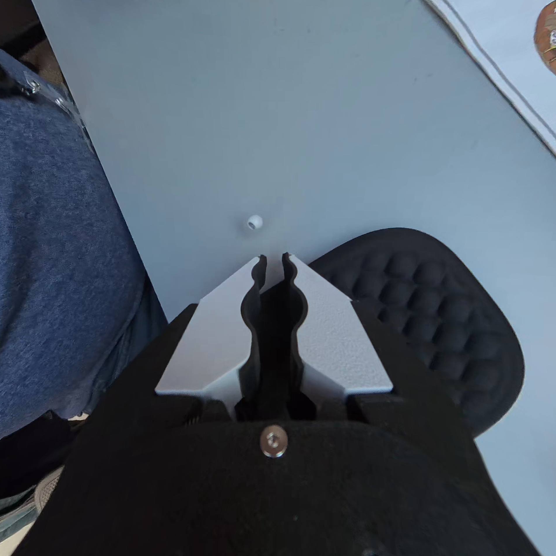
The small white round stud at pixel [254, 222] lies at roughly 6.4 in from the camera.
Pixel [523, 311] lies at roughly 5.5 in from the camera.
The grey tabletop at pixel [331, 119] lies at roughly 6.6 in from the camera.
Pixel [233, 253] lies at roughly 6.6 in from the camera.
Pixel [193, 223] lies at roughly 6.8 in from the camera.
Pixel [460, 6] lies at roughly 6.4 in from the camera.
